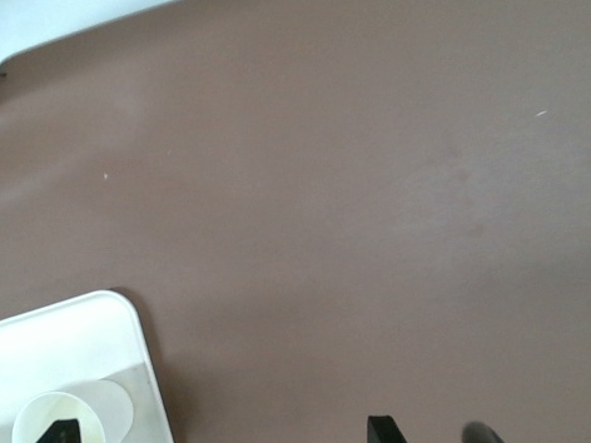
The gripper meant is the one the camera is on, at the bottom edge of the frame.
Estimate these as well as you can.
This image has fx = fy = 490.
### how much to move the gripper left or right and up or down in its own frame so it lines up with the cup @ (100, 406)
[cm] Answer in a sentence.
Aligning the claw with the cup @ (100, 406) in the gripper's frame takes 11.2cm to the left and 9.2cm down.

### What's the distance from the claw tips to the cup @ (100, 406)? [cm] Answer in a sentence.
The cup @ (100, 406) lies roughly 25.9cm from the fingertips.

